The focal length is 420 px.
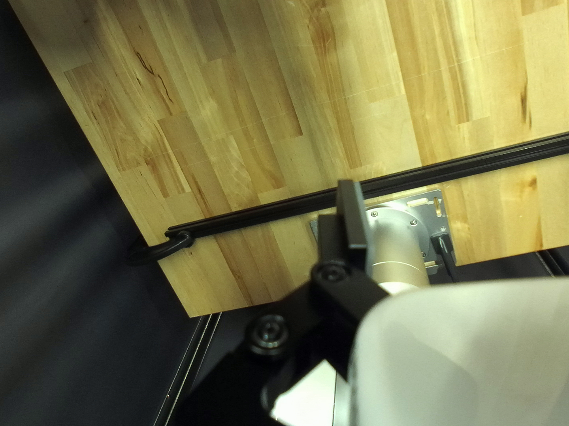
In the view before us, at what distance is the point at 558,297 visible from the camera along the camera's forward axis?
0.239 feet

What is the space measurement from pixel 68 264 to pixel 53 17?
338 mm

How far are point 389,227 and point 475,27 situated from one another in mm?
248

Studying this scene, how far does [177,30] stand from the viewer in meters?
0.503

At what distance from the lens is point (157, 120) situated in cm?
56.2

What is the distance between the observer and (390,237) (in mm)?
502

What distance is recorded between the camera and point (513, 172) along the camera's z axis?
523 mm

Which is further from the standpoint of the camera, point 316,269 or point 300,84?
point 300,84

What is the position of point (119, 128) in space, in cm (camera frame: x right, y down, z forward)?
(-22.2, -11.5, 57.5)

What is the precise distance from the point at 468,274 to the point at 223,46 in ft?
1.686

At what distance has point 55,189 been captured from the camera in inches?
24.86

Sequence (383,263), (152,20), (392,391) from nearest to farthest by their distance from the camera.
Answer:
(392,391)
(383,263)
(152,20)

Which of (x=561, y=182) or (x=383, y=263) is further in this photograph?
(x=561, y=182)

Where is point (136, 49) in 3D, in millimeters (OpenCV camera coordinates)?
(-181, -203, 520)

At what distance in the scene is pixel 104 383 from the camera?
0.677 metres

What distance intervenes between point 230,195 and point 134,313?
0.330 meters

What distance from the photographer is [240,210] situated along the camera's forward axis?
609mm

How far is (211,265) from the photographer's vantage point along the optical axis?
2.184ft

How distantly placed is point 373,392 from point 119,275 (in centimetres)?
74.7

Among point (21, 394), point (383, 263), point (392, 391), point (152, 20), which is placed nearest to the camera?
point (392, 391)

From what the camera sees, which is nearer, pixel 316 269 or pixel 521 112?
pixel 316 269

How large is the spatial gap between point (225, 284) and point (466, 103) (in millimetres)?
441

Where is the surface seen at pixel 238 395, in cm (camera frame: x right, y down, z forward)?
(-0.9, 3.6, 8.4)
